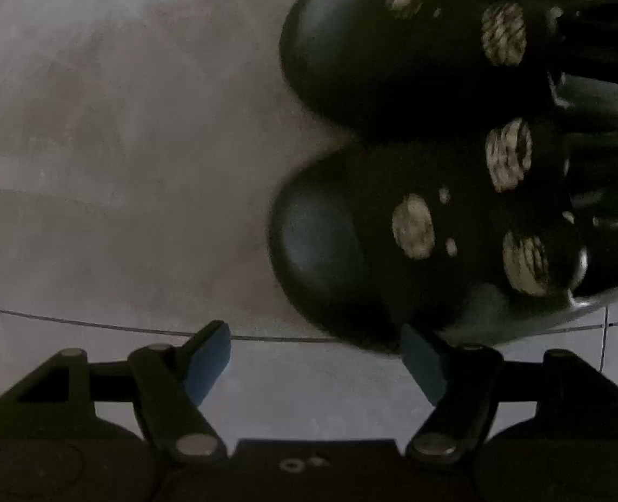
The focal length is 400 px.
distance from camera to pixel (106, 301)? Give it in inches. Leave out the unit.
9.9
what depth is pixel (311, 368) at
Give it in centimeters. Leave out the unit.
23.8
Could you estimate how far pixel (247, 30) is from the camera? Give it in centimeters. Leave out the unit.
22.3
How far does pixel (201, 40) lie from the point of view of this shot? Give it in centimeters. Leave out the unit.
22.8
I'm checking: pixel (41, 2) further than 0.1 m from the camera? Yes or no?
yes
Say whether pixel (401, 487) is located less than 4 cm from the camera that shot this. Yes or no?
no
